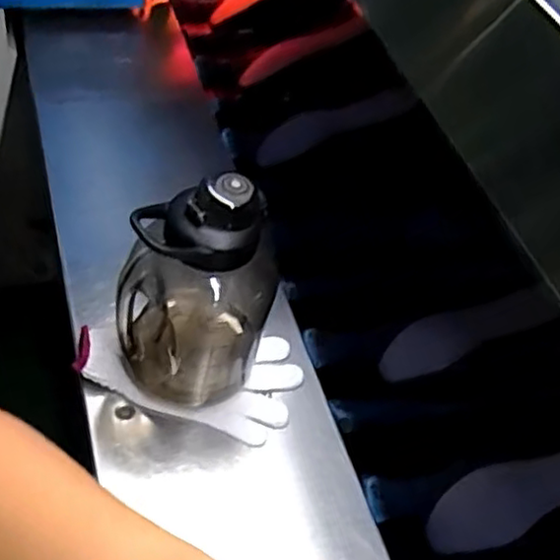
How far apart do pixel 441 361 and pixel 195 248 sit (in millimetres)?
378

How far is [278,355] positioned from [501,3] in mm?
836

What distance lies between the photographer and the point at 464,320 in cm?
82.3

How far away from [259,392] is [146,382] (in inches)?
4.60

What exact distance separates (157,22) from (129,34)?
3.57 inches

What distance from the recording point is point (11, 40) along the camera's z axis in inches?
42.01

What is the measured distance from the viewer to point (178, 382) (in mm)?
623

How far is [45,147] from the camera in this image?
2.887ft

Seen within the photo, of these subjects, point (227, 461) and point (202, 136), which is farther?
point (202, 136)

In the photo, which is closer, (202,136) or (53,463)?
(53,463)

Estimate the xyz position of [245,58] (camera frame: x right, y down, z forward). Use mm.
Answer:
(-66, -367, 1217)

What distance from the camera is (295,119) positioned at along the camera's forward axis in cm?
110.1

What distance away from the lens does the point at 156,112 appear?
102.3cm

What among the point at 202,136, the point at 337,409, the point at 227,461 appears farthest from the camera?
the point at 202,136

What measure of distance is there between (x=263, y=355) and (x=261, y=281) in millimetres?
142

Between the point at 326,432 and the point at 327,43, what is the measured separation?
73.2 cm

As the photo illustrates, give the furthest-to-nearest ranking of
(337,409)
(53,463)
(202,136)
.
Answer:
1. (202,136)
2. (337,409)
3. (53,463)

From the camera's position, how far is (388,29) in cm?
133.2

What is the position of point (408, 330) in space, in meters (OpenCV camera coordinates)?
(0.146, 0.064, 0.835)

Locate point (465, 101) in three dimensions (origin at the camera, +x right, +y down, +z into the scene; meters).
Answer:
(0.323, -0.313, 1.333)

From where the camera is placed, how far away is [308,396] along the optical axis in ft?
2.264

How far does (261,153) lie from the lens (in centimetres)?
109.9
